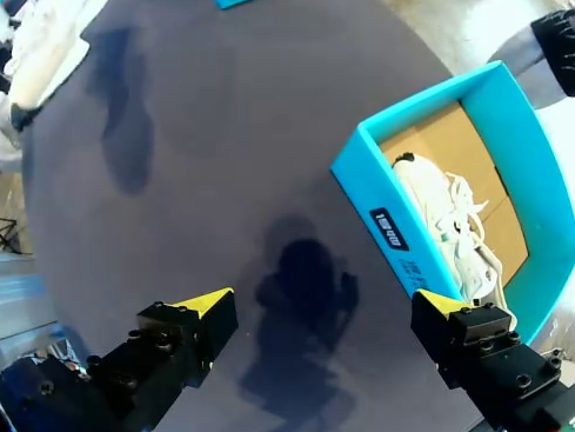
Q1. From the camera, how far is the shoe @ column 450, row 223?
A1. 24.3 cm

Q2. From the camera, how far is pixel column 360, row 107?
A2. 34.8 cm

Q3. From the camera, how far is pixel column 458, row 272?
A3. 23.3 cm

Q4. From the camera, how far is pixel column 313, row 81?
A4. 35.1 cm

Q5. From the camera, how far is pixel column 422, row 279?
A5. 24.4 cm

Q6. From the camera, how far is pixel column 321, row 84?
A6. 35.1 cm

